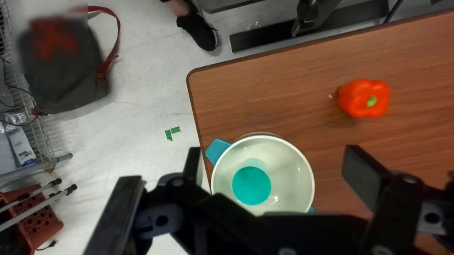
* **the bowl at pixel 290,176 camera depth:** 37 centimeters.
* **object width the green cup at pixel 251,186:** 6 centimeters.
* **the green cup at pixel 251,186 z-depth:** 37 centimeters.
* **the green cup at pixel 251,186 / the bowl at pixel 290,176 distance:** 6 centimeters.
